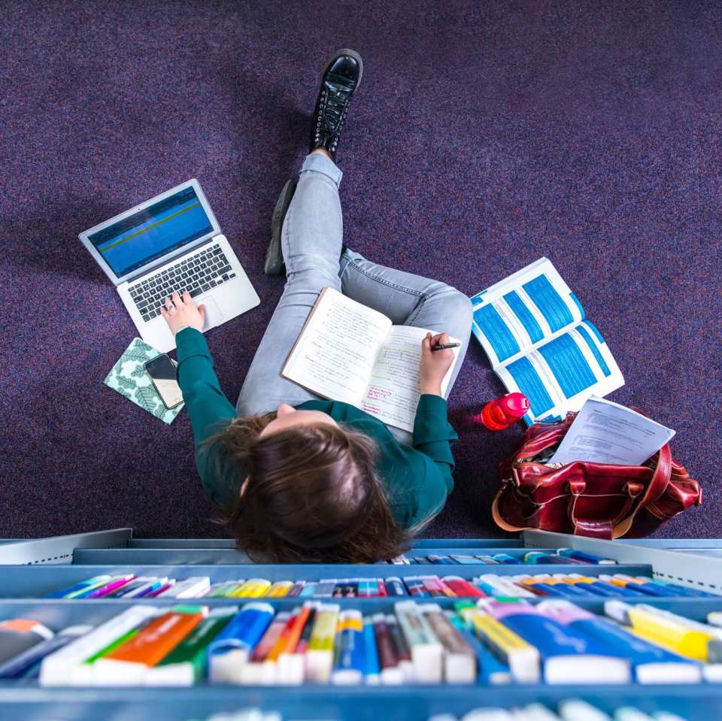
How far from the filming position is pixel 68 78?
5.61ft

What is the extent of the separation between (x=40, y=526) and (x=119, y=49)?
1.50 meters

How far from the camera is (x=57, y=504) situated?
1529 millimetres

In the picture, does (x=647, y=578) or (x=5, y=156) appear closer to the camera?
(x=647, y=578)

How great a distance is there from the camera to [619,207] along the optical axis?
1732 millimetres

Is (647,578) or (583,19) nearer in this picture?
(647,578)

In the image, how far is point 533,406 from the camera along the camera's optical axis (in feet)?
5.17

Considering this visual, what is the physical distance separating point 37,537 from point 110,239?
0.87 meters

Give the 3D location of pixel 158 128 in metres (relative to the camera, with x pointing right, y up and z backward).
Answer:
(-0.65, 0.74, -1.70)

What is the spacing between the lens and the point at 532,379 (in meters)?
1.59

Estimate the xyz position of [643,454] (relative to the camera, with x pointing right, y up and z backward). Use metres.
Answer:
(0.70, -0.23, -1.33)

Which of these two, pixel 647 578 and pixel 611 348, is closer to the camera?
pixel 647 578

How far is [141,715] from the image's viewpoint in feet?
1.71

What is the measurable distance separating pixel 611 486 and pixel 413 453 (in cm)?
55

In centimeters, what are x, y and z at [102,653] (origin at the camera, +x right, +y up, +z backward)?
(-27, -30, -55)

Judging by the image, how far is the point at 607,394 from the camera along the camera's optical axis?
5.31 feet

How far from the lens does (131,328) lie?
63.1 inches

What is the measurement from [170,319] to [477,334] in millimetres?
887

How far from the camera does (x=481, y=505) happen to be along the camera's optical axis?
1577 millimetres

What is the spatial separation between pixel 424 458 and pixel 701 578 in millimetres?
516

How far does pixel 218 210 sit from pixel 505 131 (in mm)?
960
